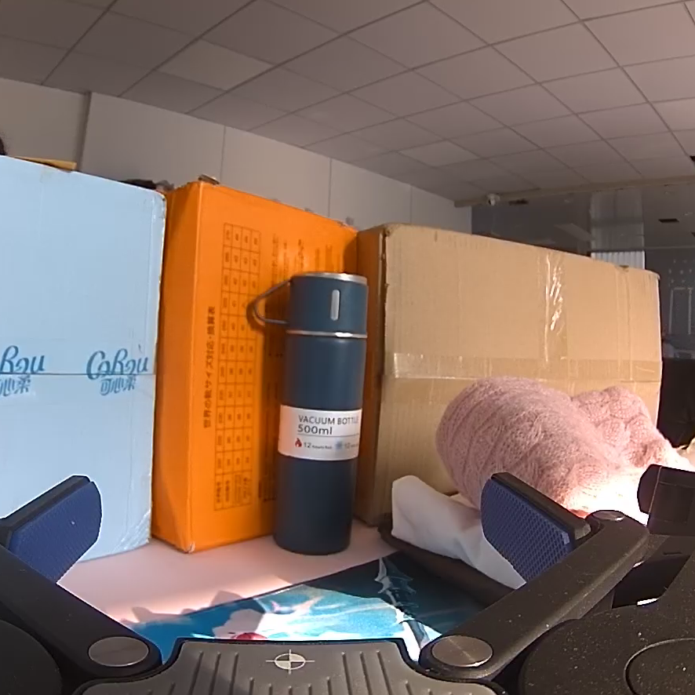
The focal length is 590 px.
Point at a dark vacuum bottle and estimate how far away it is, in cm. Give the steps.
Position in the image: (322, 383)
Edge pixels: (280, 411), (360, 415)
Span in the image = sqrt((360 - 280)^2 + (415 - 411)^2) = 80 px
True span: about 6.2 cm
Depth = focal length * true span / span in the image = 590 * 6.2 / 80 = 45.7 cm
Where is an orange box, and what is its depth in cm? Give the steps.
Position in the image: (231, 245)
Edge pixels: (240, 540), (262, 199)
Span in the image = sqrt((262 - 240)^2 + (540 - 199)^2) = 342 px
True span: about 27.8 cm
Depth = focal length * true span / span in the image = 590 * 27.8 / 342 = 48.0 cm
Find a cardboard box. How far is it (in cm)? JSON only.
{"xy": [462, 309], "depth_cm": 53.0}
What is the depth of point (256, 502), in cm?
46.7
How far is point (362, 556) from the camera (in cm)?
43.2
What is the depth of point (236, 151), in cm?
454.7
